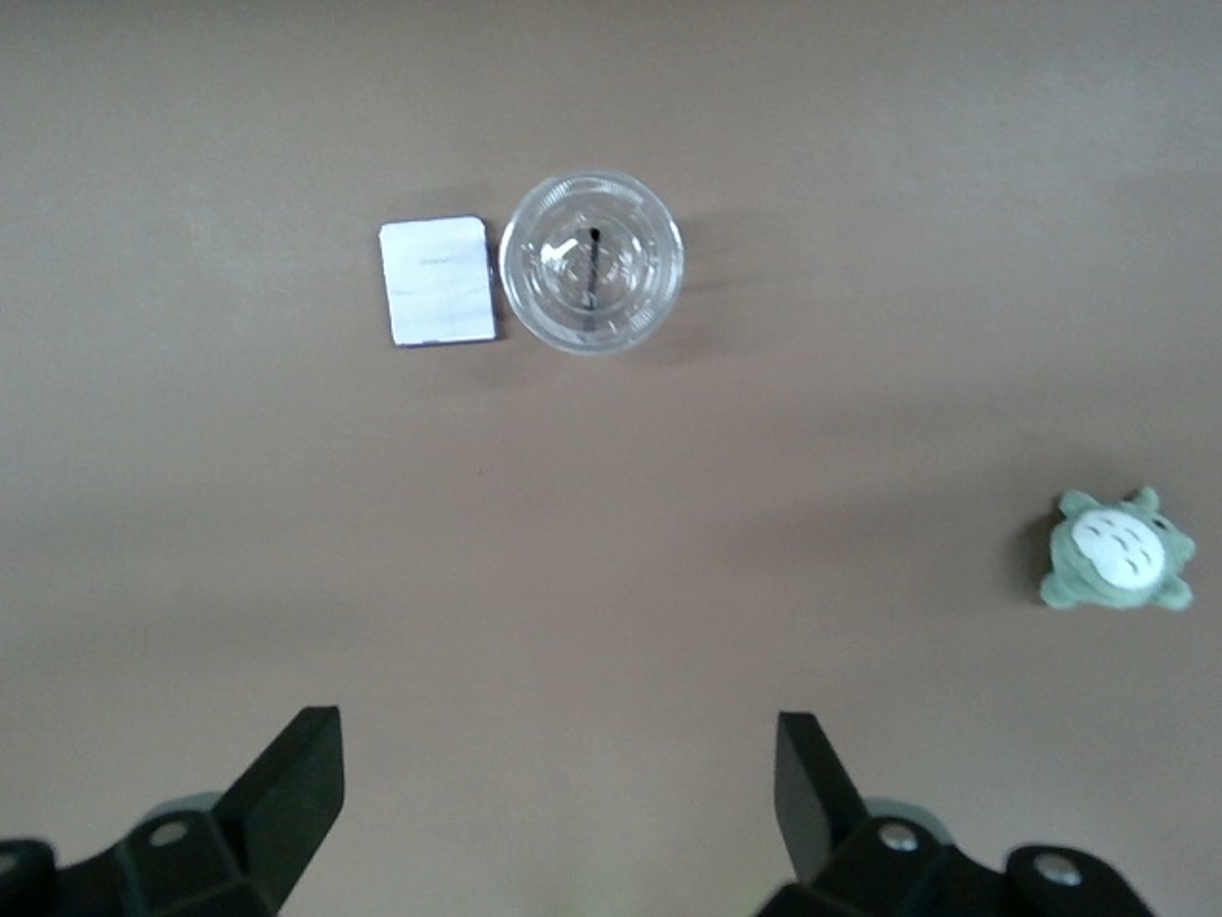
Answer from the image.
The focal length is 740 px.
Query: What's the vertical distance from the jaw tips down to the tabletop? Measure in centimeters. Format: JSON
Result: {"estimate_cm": 41.0}
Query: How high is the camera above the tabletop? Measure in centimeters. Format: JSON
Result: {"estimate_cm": 55.8}
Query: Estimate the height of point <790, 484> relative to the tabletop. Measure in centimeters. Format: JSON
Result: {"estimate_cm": 0.0}
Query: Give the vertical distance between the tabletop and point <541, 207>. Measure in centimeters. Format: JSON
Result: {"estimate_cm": 14.4}
